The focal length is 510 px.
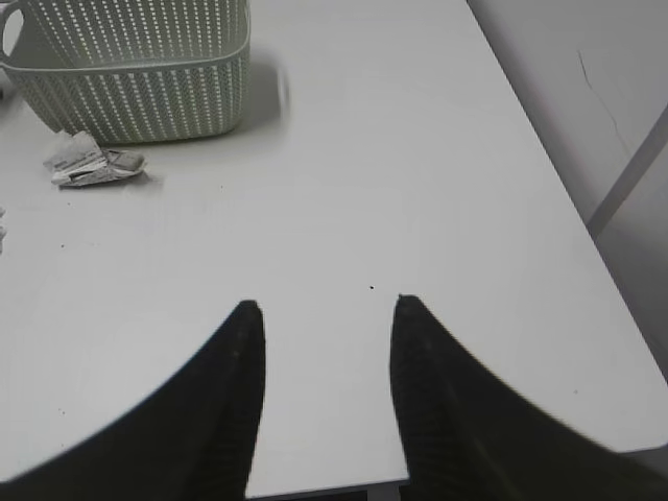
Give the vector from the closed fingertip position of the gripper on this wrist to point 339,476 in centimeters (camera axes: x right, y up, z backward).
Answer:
(0.3, -12.1, -18.6)

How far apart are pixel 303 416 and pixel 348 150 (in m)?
0.25

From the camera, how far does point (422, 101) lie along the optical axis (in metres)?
0.53

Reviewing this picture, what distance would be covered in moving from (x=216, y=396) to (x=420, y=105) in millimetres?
481

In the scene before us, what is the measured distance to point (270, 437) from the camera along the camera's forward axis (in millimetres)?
320

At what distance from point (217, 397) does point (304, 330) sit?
0.951 ft

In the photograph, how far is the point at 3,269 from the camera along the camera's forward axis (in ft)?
1.28

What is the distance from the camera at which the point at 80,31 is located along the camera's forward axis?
0.51 m

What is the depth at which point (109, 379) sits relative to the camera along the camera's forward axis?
341mm

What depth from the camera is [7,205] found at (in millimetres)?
430

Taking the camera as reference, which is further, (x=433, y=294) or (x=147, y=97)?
(x=147, y=97)

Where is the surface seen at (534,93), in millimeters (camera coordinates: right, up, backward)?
(212, 147, -549)

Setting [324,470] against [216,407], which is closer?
[216,407]

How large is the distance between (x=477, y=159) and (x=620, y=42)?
0.14m

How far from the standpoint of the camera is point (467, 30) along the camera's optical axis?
607 mm

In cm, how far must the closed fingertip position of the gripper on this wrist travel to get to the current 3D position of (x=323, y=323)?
25.1

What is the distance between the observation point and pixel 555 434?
0.07 m

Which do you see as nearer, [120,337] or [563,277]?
[120,337]

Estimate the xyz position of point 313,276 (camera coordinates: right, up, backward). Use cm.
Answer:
(-1.7, -3.5, -39.2)

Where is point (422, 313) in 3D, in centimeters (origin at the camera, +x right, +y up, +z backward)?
(1.8, -1.7, -10.8)

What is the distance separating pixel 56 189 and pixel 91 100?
0.08 meters

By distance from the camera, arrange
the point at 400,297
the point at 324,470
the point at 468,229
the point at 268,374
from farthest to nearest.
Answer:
the point at 468,229, the point at 400,297, the point at 268,374, the point at 324,470

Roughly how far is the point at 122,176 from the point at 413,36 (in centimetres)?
36.5

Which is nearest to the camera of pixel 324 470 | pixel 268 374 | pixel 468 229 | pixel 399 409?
pixel 399 409

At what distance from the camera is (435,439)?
0.08 meters

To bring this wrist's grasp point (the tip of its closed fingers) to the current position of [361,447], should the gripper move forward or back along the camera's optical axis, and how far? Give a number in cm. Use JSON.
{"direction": "forward", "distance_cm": 19.7}

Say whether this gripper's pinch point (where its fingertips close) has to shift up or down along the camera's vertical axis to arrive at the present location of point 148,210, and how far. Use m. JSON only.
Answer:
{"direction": "up", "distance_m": 0.043}
